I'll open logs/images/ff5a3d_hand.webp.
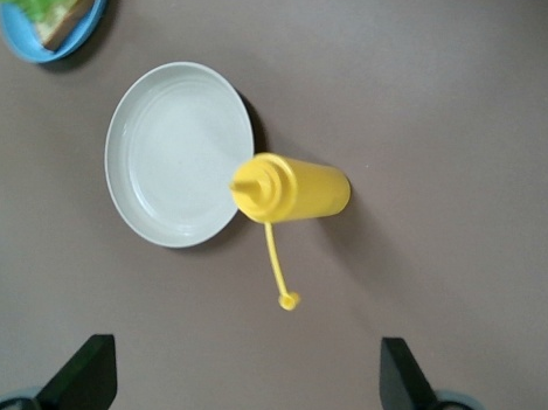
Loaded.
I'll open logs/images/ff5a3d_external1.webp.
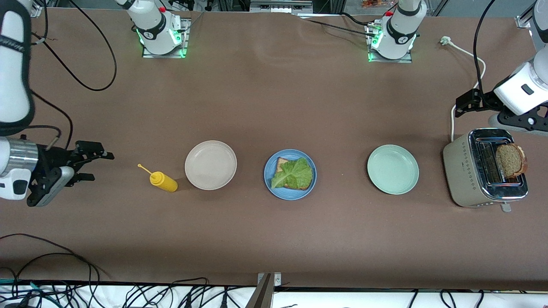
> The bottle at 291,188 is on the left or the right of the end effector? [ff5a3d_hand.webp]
Right.
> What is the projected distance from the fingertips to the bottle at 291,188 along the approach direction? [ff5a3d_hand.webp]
14.7 cm.
